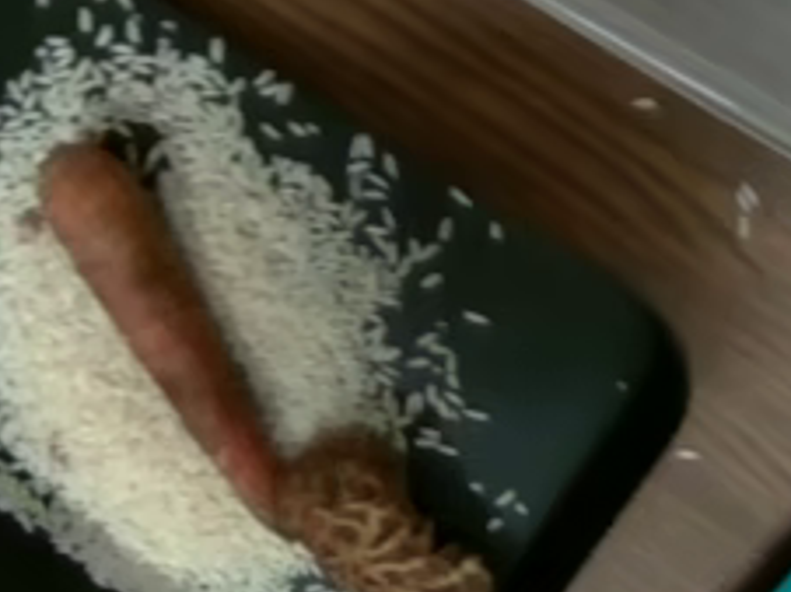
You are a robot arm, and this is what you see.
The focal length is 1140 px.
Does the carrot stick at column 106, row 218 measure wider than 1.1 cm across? Yes
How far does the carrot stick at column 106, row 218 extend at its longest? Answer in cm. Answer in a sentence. Lengthwise, the carrot stick at column 106, row 218 comes in at around 11.0 cm.
